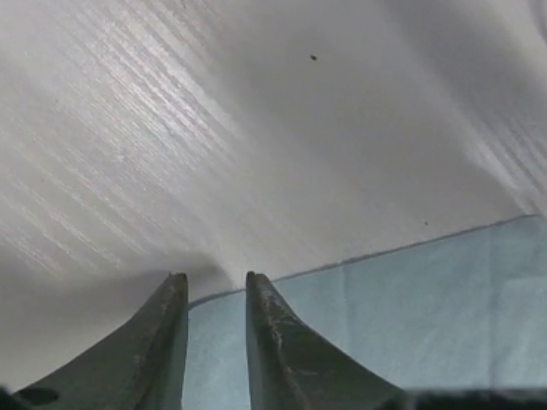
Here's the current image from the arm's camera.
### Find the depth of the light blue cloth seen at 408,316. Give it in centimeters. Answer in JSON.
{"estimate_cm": 19.0}

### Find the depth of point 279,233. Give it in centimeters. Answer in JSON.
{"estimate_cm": 16.4}

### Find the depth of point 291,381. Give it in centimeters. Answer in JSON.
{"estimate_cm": 8.1}

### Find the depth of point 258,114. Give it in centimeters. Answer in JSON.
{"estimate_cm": 15.6}

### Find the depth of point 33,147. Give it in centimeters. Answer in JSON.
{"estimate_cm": 13.1}

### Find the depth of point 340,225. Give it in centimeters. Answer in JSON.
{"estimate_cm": 17.3}

